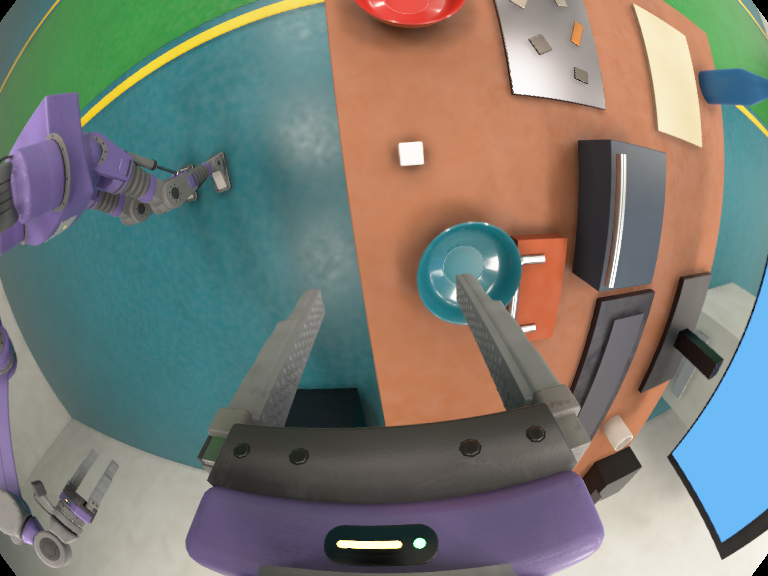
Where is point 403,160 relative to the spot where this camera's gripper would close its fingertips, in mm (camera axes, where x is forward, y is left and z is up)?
(160, -21, 163)

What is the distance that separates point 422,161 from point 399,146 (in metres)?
0.035

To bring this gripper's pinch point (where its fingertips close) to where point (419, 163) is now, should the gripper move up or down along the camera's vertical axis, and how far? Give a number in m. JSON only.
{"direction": "up", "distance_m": 0.160}

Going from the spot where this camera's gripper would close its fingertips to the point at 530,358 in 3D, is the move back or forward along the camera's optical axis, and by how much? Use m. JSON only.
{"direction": "back", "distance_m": 0.082}

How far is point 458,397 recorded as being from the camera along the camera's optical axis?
1.721 feet

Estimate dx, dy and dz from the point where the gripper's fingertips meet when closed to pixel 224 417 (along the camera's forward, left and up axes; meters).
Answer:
(-0.096, 0.053, -0.037)

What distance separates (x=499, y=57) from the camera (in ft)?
0.917

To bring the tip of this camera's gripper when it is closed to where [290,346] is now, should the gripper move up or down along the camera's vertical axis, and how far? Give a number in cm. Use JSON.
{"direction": "down", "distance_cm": 2.1}

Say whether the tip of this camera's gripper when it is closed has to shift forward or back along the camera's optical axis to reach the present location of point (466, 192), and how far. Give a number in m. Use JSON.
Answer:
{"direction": "forward", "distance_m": 0.198}

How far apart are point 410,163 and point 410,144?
25 millimetres

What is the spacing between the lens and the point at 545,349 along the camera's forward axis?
0.478m

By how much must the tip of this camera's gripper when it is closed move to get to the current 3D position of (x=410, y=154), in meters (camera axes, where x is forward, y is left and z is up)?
(0.156, -0.030, 0.171)

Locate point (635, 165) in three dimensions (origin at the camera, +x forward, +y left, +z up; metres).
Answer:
(0.254, -0.350, 0.171)

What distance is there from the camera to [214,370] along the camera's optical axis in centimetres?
153.2

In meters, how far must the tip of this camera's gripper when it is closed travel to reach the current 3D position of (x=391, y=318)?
0.285

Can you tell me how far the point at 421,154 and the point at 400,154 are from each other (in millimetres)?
26

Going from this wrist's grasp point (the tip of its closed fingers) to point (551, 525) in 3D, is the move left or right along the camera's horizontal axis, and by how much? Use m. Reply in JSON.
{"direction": "right", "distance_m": 0.026}

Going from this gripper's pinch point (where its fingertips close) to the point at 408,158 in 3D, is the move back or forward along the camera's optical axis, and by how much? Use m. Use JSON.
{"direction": "forward", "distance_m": 0.158}

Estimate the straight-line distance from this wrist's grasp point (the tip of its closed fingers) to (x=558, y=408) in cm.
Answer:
11.8

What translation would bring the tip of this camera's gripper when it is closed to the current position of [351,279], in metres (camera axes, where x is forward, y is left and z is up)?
(1.098, 0.150, 0.042)
